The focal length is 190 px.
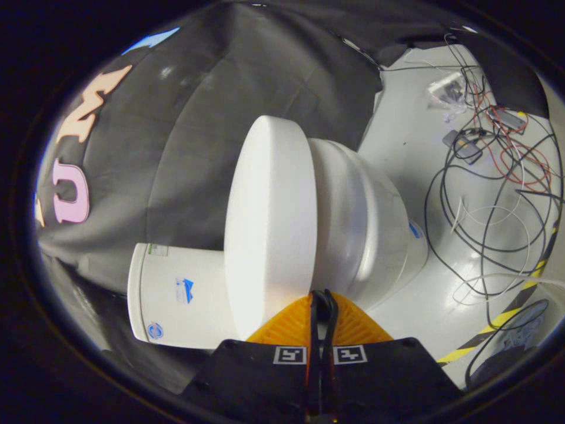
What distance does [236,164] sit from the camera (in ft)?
2.037

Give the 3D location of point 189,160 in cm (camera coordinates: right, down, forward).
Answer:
(-31.3, -19.0, 55.9)

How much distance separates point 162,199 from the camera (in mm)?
577

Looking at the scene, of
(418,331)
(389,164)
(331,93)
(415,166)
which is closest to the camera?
(418,331)

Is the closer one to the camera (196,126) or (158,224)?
(196,126)

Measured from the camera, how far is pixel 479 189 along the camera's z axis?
0.660ft

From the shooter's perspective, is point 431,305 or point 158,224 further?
point 158,224

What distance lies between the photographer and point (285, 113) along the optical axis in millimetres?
587

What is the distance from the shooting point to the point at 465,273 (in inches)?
7.71

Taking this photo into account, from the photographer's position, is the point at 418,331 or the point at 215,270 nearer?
the point at 418,331

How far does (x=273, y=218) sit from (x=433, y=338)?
0.378 meters

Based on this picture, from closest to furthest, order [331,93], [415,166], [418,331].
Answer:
[418,331] < [415,166] < [331,93]

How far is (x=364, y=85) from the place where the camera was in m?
0.586

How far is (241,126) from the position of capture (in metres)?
0.566

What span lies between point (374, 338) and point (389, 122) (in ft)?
2.277

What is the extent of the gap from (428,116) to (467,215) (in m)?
0.368

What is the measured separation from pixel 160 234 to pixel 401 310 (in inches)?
30.95

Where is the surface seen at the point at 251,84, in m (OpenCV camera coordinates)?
(-0.134, -0.480, 0.500)

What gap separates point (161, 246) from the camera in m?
0.477

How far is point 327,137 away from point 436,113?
0.408 metres

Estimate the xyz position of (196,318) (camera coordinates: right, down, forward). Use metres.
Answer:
(-0.222, 0.280, 0.359)

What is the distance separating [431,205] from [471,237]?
0.386ft

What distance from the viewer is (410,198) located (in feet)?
1.237
